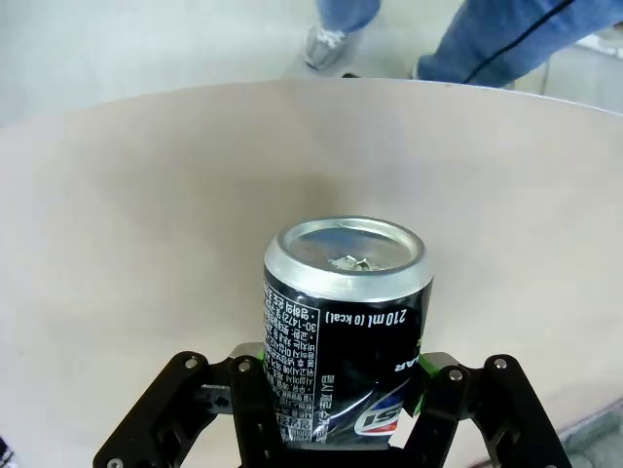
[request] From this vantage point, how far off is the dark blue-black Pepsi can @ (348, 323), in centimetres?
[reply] approx. 8.9 centimetres
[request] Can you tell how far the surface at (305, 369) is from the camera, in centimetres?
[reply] approx. 9.5 centimetres
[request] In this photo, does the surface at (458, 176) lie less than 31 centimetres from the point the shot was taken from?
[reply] yes
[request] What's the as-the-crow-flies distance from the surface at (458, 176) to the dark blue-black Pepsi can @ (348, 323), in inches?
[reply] approx. 4.0 inches
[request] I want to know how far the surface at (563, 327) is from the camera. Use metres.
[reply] approx. 0.201 metres
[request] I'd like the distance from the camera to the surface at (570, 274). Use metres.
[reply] approx. 0.183 metres
